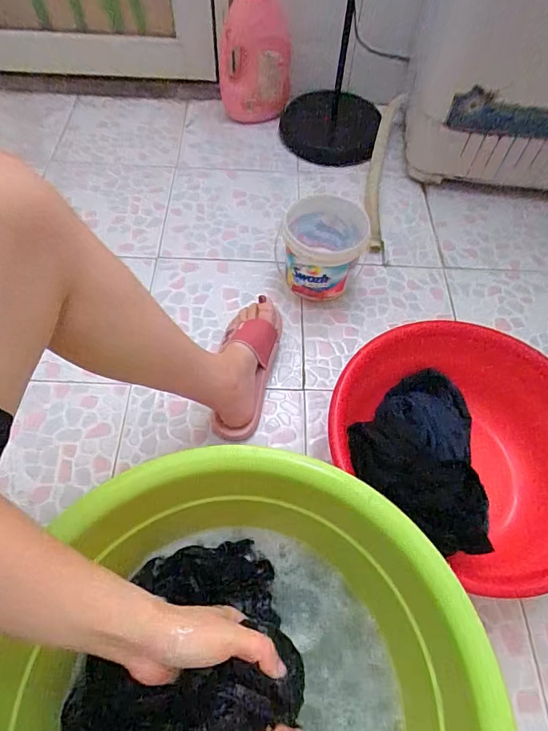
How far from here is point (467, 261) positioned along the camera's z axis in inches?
36.68

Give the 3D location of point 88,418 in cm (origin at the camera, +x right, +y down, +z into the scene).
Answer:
(-29.9, 8.5, 72.7)

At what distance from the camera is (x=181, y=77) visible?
1.037m

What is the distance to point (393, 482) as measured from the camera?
2.002 ft

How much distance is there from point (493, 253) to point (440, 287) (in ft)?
0.546

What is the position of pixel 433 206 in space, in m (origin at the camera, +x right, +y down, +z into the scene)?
(0.358, -0.356, 1.008)

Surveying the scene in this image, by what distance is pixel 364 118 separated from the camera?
1166 mm

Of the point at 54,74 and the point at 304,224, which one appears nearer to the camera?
the point at 304,224

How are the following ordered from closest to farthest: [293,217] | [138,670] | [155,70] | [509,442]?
[138,670], [509,442], [293,217], [155,70]

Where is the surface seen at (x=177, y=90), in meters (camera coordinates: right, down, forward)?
(-0.228, -0.649, 1.061)

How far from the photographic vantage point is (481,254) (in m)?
0.935

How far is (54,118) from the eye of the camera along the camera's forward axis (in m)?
1.044

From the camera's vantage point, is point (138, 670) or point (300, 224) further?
point (300, 224)

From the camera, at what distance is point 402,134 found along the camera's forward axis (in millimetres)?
1055

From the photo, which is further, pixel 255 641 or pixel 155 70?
pixel 155 70

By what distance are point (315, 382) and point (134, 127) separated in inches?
29.01

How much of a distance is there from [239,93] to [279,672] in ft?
4.183

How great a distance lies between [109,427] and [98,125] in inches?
29.01

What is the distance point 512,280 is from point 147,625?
0.870 meters

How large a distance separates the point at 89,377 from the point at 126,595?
1.608ft

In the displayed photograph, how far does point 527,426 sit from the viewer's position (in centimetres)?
62.8

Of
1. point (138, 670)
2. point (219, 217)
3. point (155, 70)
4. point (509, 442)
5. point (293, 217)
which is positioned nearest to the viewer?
point (138, 670)

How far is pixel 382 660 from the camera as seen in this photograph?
526mm
